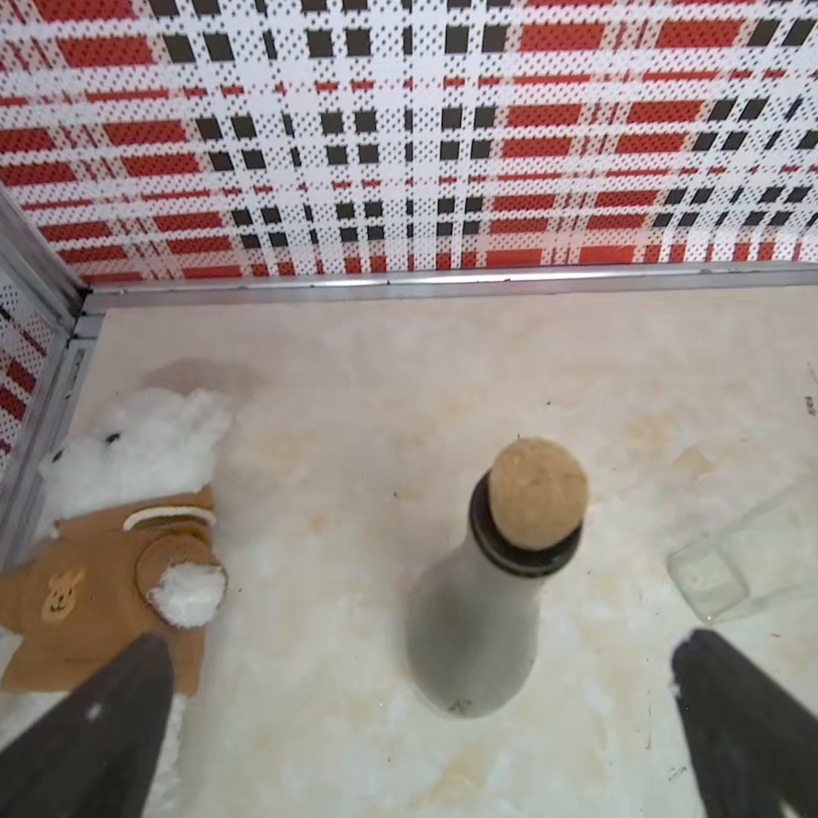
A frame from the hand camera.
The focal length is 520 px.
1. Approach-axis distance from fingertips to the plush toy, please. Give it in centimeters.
18.2
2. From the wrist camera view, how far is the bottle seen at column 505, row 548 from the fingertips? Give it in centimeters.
3.6
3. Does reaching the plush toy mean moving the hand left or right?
left
